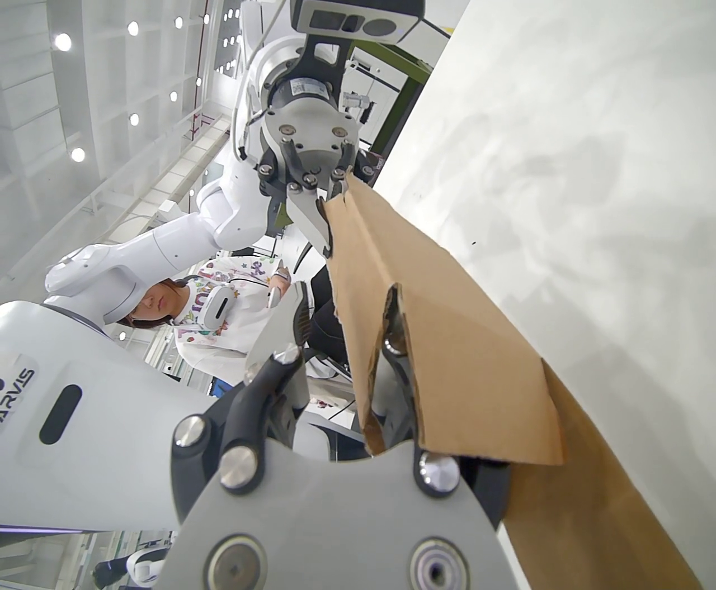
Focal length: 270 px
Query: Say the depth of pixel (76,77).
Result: About 308.6 cm from the camera.
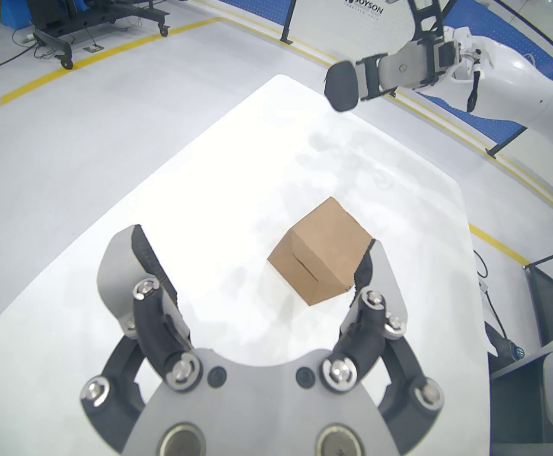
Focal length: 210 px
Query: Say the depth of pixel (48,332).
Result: About 16.9 cm from the camera.
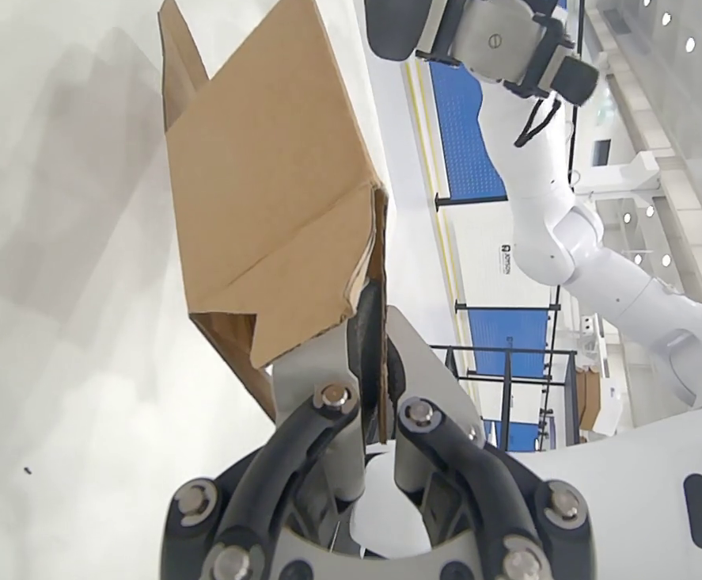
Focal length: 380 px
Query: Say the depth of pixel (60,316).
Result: About 19.8 cm from the camera.
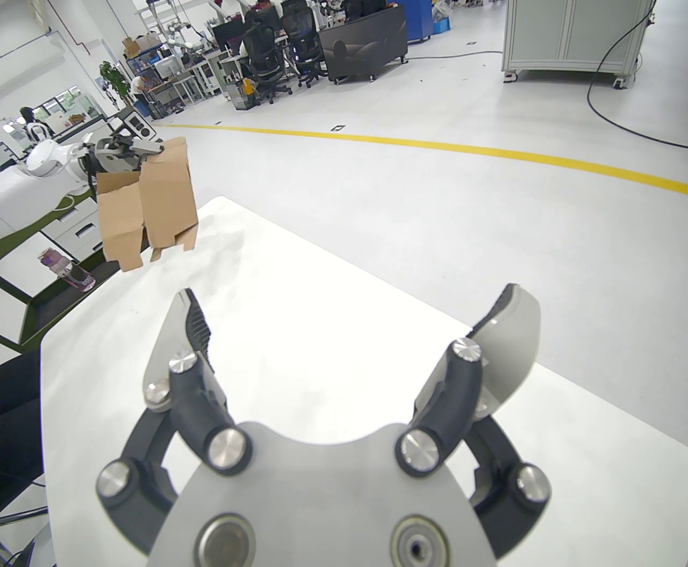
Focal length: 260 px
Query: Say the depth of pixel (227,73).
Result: About 276.5 cm from the camera.
